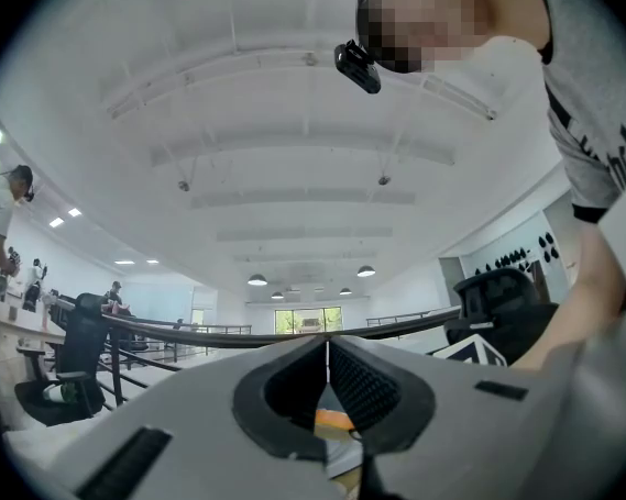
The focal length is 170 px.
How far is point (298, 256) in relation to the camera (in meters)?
5.768

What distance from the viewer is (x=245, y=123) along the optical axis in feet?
7.043

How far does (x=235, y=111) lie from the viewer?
6.340ft

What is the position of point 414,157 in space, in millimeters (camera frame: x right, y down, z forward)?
(1910, -1785, 2613)

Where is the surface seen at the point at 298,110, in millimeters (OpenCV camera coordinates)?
(-234, -2035, 2005)

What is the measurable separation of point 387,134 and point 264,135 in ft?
6.678

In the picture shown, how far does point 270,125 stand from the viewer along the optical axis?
2.222 metres

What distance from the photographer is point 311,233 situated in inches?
185.98

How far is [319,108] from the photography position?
1971mm

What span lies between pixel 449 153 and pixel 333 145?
2264 mm

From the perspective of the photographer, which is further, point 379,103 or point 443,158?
point 443,158

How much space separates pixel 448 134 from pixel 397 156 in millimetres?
1015

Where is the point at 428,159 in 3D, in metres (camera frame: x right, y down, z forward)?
(2.240, -1.790, 2.595)

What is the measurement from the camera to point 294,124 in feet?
7.297

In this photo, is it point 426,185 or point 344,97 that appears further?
point 426,185

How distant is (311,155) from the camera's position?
9.053 feet

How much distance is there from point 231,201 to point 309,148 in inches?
84.16

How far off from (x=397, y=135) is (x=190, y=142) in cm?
354.3

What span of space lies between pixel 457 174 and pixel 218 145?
4815 millimetres

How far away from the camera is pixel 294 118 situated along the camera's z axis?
2.120 m

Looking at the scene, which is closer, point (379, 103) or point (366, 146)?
point (379, 103)
